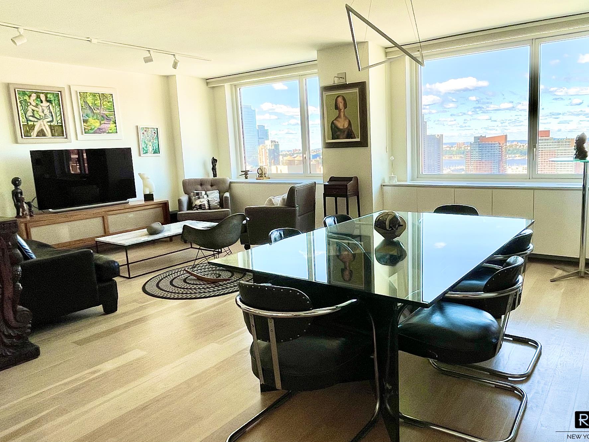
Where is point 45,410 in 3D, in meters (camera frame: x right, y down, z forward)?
(-1.34, 1.02, 2.43)

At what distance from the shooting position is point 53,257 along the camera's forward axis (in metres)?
3.37

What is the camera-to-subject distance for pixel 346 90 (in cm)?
550

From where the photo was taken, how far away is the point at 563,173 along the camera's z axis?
15.9ft

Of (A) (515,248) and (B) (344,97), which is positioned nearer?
(A) (515,248)

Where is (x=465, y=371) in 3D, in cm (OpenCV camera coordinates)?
(99, 87, 259)

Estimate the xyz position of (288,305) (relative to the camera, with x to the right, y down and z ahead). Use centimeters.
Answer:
(-2, 34, 180)

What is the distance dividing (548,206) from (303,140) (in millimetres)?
3542

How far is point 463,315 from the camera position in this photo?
2190 mm

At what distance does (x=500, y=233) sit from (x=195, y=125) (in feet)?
18.6

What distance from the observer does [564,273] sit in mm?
4342

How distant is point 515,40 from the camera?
195 inches

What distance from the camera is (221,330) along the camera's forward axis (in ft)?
11.0

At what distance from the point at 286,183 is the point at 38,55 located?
3509 mm

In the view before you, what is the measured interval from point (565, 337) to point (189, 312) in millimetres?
2795

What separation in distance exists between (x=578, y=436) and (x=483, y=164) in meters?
3.94

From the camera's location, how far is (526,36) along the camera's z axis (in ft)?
15.9

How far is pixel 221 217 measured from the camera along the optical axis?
6555mm

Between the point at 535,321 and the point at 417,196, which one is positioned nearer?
the point at 535,321

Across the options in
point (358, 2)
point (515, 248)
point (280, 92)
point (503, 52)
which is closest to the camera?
point (515, 248)

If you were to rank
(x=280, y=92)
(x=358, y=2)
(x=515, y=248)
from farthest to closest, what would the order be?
(x=280, y=92) > (x=358, y=2) > (x=515, y=248)

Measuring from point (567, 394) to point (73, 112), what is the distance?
620cm
